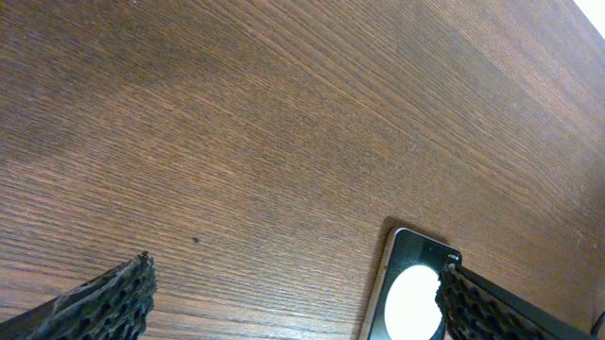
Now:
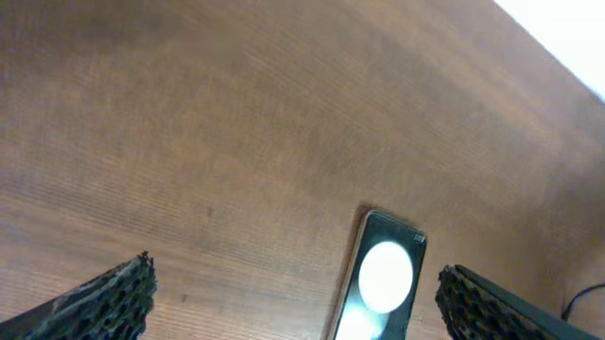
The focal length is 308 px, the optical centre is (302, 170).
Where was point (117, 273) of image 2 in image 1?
on the gripper
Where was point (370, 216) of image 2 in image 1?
[397, 236]
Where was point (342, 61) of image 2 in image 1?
[366, 38]
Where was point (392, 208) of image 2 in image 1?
[422, 222]
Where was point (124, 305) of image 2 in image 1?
on the gripper
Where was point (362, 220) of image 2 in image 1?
[388, 240]
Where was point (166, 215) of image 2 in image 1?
[137, 252]
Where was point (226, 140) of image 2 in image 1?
[217, 145]
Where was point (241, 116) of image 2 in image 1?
[236, 112]
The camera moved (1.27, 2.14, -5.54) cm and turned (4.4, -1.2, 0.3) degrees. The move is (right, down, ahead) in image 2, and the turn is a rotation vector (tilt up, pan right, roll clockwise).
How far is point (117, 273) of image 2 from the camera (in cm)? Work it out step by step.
In image 1: it moves with the camera, so can't triangulate
Depth by eye ≈ 8.1 cm
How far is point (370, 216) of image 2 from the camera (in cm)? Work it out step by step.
In image 1: (397, 236)
Lens distortion: small
Without the rotation = (397, 236) rotated by (-4.4, 1.2, -0.3) degrees = (406, 261)
Shift in y = 261 - 216 = 45 px
Pixels from centre = 261 - 170 = 91 px
Depth = (focal length * move down - pixels from centre * move ahead) / shift = (308 * 2.14 - 91 * (-5.54)) / 45 = (659.12 - (-504.14)) / 45 = 1163.26 / 45 = 25.9 cm
